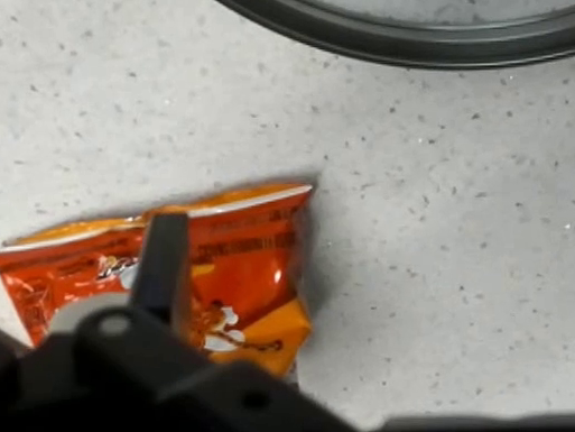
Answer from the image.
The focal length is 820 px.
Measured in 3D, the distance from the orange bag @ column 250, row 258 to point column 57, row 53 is 0.097 metres.
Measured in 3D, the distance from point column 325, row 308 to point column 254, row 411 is 0.245 metres.
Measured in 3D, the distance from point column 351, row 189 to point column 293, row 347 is 0.062 metres.
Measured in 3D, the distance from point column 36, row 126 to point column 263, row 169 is 0.083 metres.
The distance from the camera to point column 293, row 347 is 0.290 metres.
